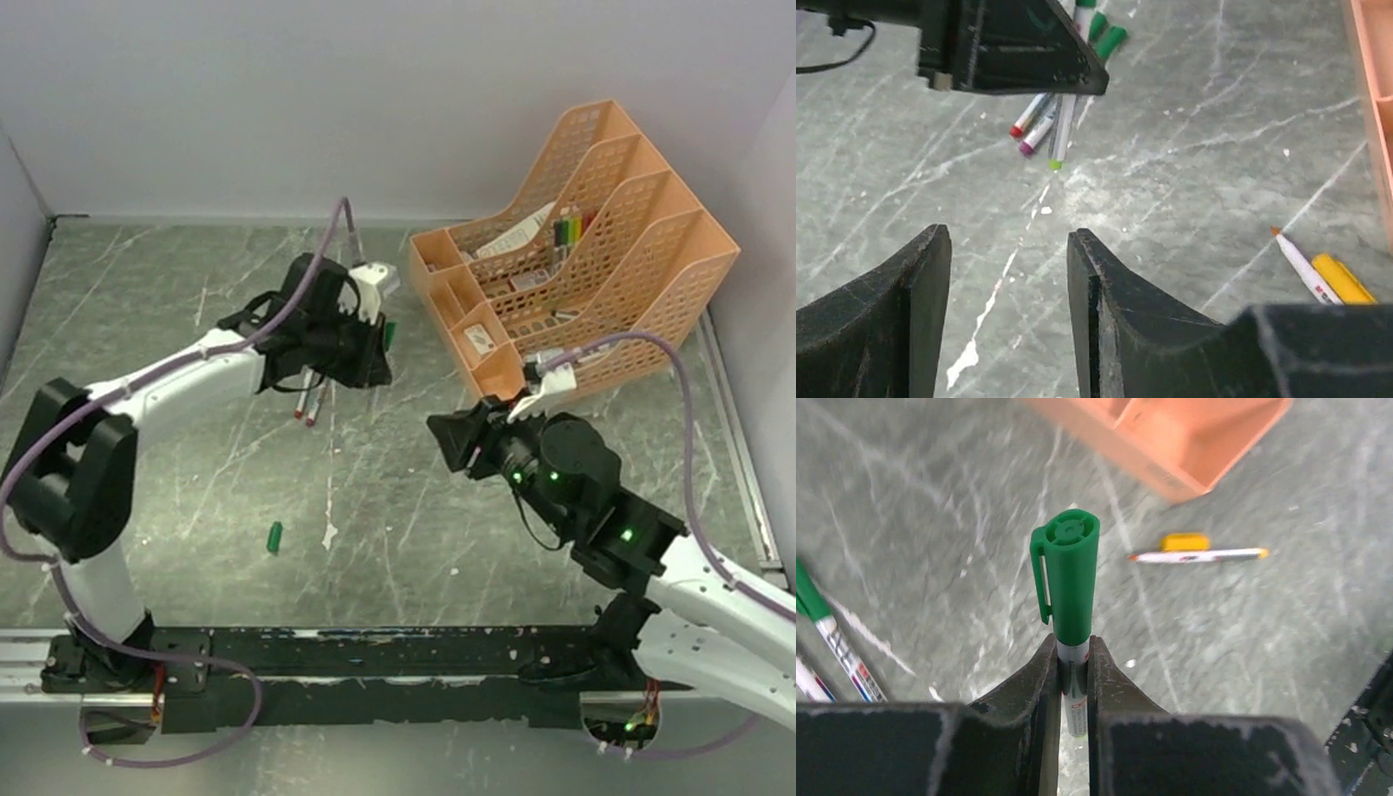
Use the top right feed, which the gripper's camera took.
how far the uncapped orange-tipped pen at pixel (1296, 260) from gripper fingers
Give it in centimetres.
About 23.5 centimetres.

